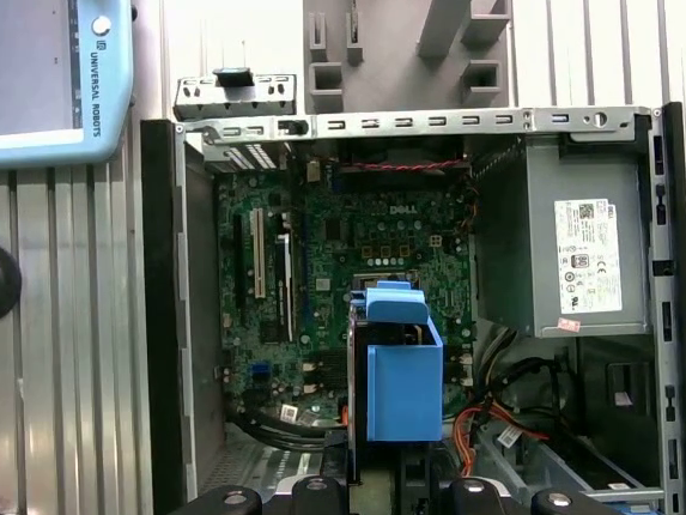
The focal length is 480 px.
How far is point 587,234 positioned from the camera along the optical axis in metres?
0.319

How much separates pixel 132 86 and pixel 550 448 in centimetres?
50.7

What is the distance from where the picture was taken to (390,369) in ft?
0.397

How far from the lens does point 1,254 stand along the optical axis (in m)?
0.481

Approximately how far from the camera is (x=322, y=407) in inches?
17.72

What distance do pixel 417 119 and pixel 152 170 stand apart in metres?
0.175

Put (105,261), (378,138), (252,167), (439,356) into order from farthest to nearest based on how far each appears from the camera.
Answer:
(105,261)
(252,167)
(378,138)
(439,356)

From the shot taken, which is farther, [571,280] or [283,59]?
[283,59]

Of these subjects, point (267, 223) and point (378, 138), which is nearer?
point (378, 138)

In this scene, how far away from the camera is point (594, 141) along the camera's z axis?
0.308 meters

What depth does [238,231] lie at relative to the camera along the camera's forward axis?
45.6 centimetres

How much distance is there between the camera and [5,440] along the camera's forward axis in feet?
1.579

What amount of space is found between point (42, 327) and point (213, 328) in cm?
18.7

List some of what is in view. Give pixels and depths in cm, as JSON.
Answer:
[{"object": "disk", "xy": [402, 380], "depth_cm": 12.0}, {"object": "grey power-supply box", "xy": [574, 253], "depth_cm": 31.8}]

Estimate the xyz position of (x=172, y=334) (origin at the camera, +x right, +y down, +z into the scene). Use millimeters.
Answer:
(-109, 50, 307)

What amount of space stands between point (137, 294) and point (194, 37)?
0.268 m

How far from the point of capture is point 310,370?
0.452 m

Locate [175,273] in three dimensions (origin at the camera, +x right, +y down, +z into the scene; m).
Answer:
(-0.109, 0.011, 0.310)
